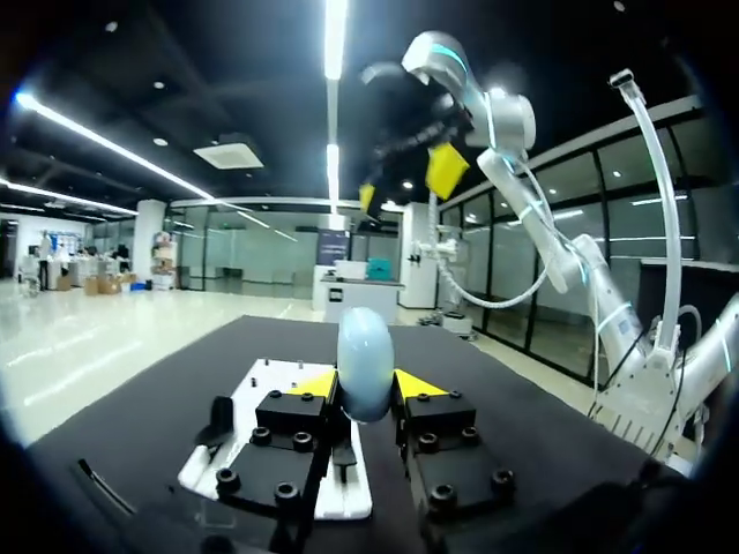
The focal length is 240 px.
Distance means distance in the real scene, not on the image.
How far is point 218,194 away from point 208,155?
199.6 cm

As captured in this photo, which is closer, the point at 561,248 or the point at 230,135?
the point at 561,248

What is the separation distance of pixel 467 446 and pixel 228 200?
17.925 ft

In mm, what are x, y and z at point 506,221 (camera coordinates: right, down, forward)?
(1855, -840, 2968)

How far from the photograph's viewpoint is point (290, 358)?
429mm

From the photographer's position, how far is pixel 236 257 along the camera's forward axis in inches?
177.14

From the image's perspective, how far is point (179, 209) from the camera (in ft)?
13.665

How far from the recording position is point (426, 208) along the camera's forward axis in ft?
14.602

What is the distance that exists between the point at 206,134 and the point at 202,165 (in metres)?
0.992

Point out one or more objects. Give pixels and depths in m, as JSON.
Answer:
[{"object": "rounded case", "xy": [366, 347], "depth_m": 0.096}, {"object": "board", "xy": [244, 423], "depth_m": 0.207}]

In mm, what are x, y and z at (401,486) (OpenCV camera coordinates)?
(23, 174, 150)

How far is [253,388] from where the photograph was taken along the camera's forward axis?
0.948ft

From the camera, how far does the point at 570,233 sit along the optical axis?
6.154 ft

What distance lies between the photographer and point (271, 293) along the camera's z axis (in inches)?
178.08

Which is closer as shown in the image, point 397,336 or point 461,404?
point 461,404

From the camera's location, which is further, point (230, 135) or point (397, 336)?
point (230, 135)

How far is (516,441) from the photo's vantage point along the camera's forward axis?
19.5 centimetres

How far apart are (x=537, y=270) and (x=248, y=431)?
9.733 ft
